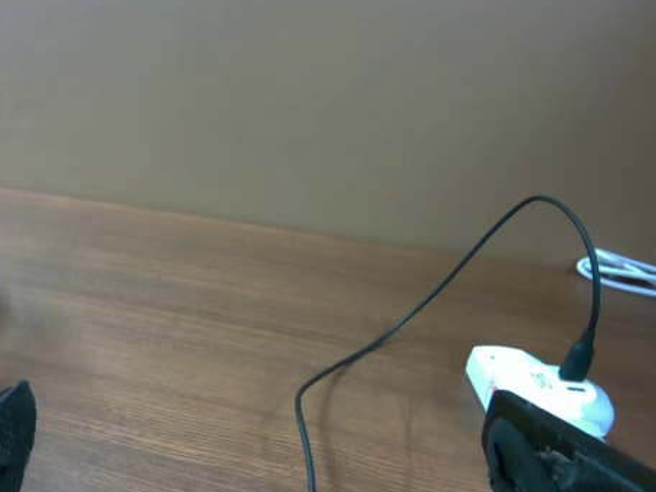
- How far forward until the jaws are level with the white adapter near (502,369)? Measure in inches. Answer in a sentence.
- Along the tool axis, the white adapter near (502,369) sits beyond the tool tip by 8.1 inches.
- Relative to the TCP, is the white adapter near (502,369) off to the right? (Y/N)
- Y
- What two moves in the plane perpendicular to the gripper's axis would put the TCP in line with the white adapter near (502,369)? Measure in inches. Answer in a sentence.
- Aligning the claw with the white adapter near (502,369) in the tool frame takes 7.1 inches right and 6.3 inches down.
